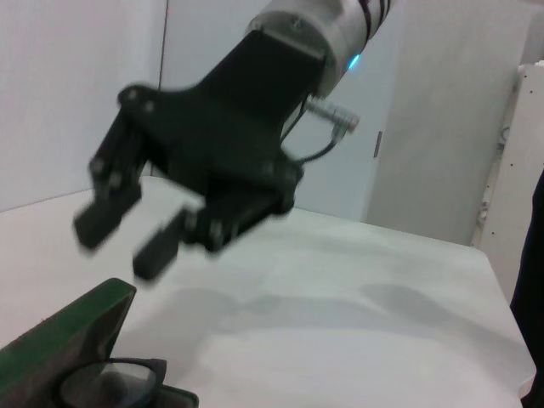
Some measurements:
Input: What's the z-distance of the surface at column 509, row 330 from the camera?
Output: 524 mm
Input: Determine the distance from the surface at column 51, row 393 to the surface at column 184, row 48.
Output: 687 mm
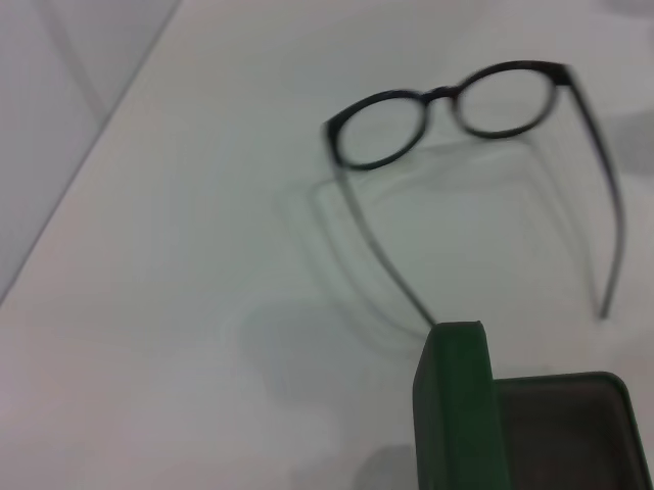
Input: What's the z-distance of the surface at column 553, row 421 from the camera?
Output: 277 mm
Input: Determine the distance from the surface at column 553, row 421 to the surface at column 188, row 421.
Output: 174 mm
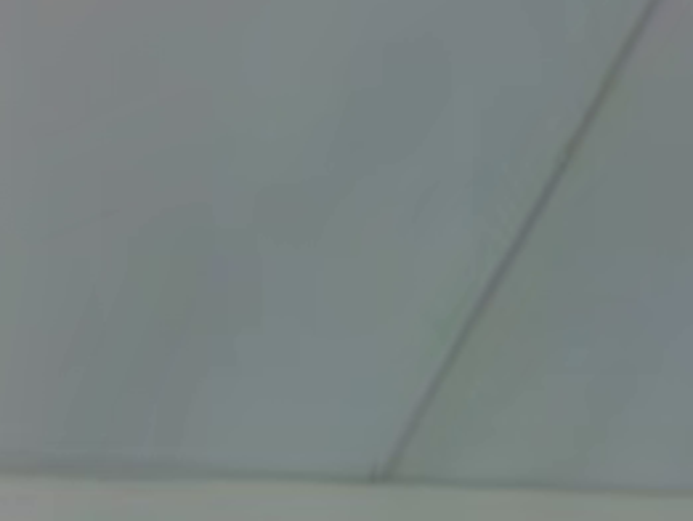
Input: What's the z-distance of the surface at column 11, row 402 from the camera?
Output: 465 mm
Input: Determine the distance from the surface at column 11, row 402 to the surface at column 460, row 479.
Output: 245 mm
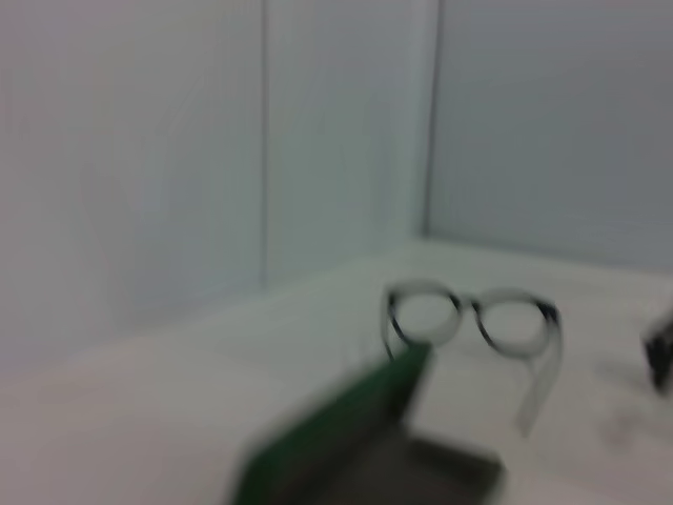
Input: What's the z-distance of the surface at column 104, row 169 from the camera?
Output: 506 mm
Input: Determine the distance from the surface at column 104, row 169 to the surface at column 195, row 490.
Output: 270 mm
